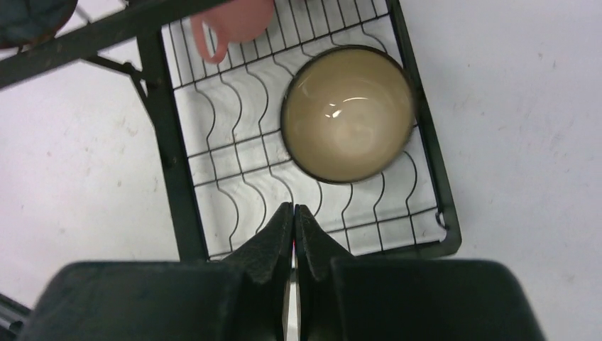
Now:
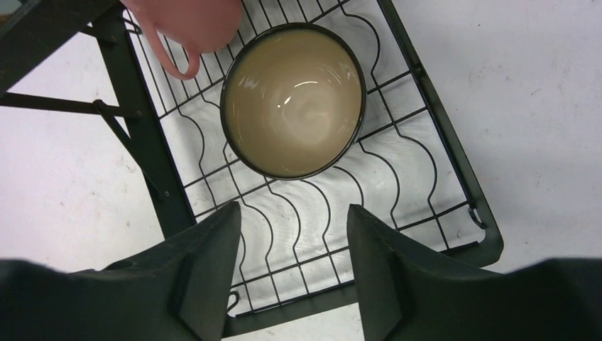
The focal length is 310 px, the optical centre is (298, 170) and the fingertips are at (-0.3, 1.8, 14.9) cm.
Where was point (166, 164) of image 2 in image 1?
[175, 133]
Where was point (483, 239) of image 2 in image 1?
[444, 239]
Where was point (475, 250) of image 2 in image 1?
[437, 246]
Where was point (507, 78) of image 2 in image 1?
[482, 113]
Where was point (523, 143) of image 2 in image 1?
[486, 167]
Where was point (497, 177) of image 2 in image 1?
[462, 191]
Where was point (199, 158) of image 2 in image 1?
[206, 133]
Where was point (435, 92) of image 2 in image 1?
[429, 114]
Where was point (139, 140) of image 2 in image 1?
[156, 105]
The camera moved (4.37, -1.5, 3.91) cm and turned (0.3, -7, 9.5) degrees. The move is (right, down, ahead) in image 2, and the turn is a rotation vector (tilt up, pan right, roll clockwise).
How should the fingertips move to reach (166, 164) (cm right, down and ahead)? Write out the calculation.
In image 1: (175, 133)
Lens distortion: small
Corrected for the turn = (175, 133) rotated by (-0.3, 7, -9.5) degrees = (213, 153)
Shift in x = 213 - 166 = 47 px
Pixels from centre = 213 - 298 = -85 px
Depth = (focal length * move right - pixels from centre * move ahead) / shift = (310 * 4.37 - (-85) * 3.91) / 47 = (1354.7 - (-332.35)) / 47 = 1687.05 / 47 = 35.9 cm
Right of the camera ≈ -15.5 cm
Down from the camera ≈ -0.6 cm
From the fingertips = (right, down, depth) - fingertips = (-15.5, -0.6, 35.9) - (-0.3, 1.8, 14.9) = (-15.2, -2.4, 21.0) cm
Between the fingers? no
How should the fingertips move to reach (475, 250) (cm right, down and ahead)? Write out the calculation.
In image 1: (437, 246)
Lens distortion: small
Corrected for the turn = (437, 246) rotated by (-0.3, 7, -9.5) degrees = (497, 224)
Shift in y = 224 - 250 = -26 px
Pixels from centre = 224 - 170 = 54 px
Depth = (focal length * move down - pixels from centre * move ahead) / shift = (310 * (-1.5) - 54 * 3.91) / (-26) = (-465 - 211.14) / (-26) = -676.14 / (-26) = 26.0 cm
Right of the camera ≈ 15.1 cm
Down from the camera ≈ 6.8 cm
From the fingertips = (right, down, depth) - fingertips = (15.1, 6.8, 26.0) - (-0.3, 1.8, 14.9) = (15.4, 5.0, 11.1) cm
Between the fingers? no
